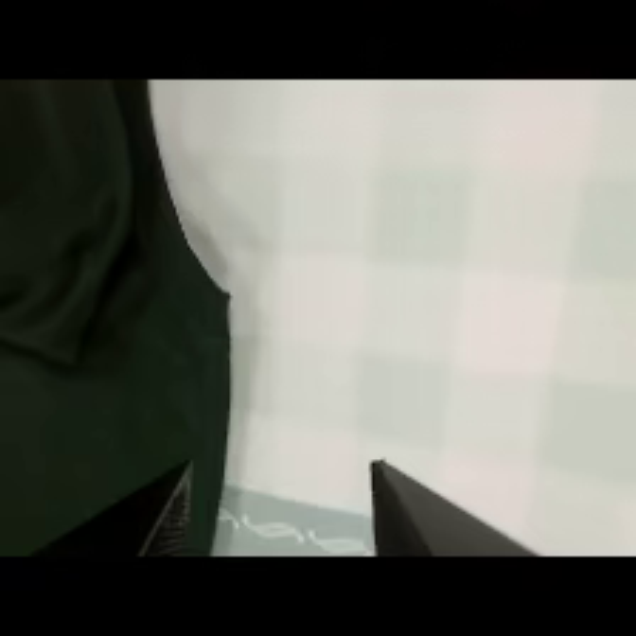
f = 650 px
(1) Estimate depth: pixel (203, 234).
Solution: approximately 305 mm
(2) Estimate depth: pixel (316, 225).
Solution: approximately 286 mm
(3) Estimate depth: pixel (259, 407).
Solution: approximately 318 mm
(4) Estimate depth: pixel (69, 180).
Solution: approximately 315 mm
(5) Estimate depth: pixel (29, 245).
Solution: approximately 329 mm
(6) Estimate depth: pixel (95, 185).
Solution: approximately 311 mm
